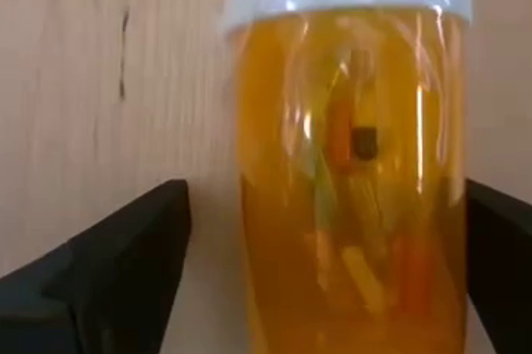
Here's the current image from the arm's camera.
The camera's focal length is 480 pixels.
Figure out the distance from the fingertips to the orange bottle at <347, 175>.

Around 1.1 in to the orange bottle at <347, 175>.

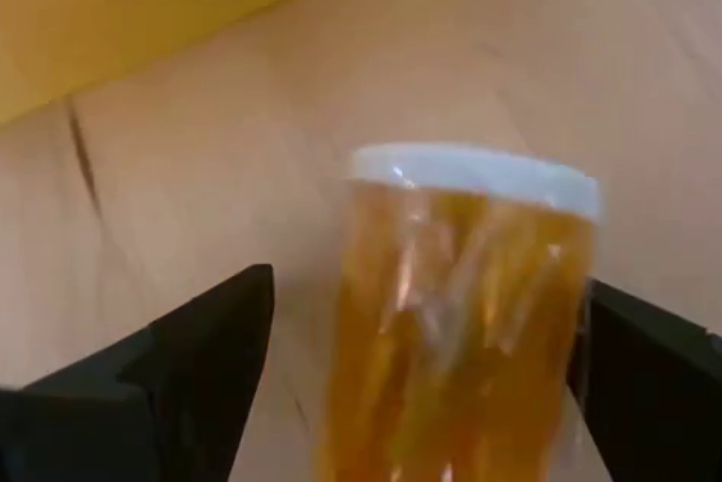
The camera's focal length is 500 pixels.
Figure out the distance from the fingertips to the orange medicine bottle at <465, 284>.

Around 1.0 in to the orange medicine bottle at <465, 284>.

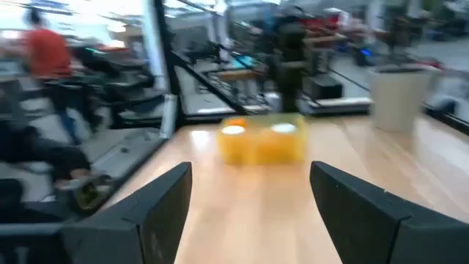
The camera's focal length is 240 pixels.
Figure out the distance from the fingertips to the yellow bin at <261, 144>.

Around 14.8 in to the yellow bin at <261, 144>.

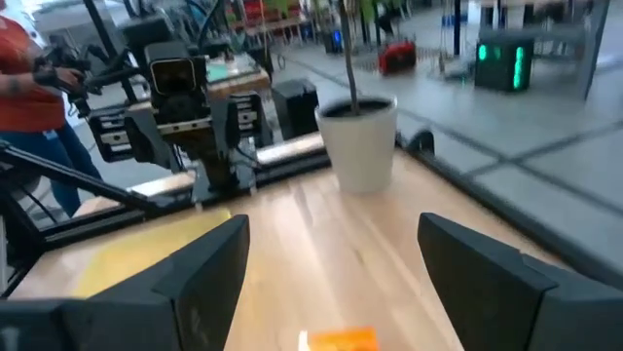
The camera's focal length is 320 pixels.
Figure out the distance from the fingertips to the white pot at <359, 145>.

Around 15.1 in to the white pot at <359, 145>.

